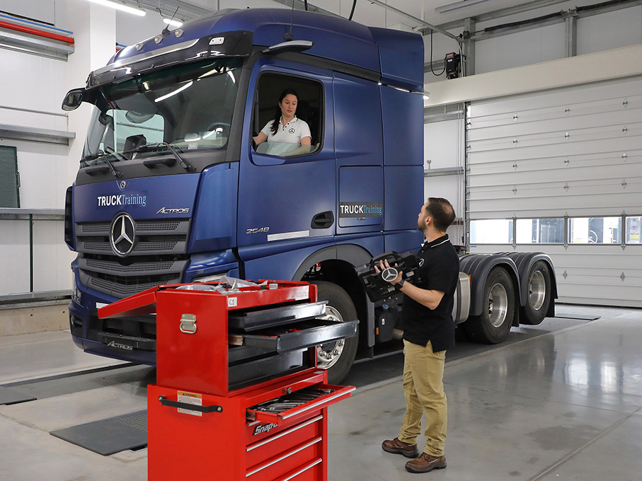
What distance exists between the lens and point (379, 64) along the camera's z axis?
563cm

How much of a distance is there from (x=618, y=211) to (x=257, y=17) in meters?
9.65

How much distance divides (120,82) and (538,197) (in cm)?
1023

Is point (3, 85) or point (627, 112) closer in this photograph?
point (3, 85)

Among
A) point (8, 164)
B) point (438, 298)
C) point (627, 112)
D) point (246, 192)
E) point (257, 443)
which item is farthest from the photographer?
point (627, 112)

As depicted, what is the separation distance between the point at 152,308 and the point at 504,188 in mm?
11958

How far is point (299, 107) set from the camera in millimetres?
4977

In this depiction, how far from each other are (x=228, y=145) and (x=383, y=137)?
1.80m

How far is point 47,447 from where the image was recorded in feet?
12.6

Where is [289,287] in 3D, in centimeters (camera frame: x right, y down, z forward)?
(-15, 22, 275)

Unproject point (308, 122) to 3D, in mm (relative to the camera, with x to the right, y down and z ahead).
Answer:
(-110, -1022, 5024)

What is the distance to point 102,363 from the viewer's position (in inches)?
256

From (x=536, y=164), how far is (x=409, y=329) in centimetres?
1055

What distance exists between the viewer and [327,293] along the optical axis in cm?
508

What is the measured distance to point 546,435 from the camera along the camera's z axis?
4.10m

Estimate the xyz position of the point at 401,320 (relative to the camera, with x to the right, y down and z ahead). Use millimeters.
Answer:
(508, 501, 3645)

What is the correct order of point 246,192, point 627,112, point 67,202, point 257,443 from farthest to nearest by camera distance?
point 627,112 → point 67,202 → point 246,192 → point 257,443

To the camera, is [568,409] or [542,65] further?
[542,65]

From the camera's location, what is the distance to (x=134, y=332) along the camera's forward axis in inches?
177

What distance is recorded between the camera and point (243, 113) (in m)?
4.47

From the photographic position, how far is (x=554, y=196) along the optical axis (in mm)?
12633

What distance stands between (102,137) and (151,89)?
68 cm

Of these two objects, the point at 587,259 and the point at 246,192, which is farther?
the point at 587,259
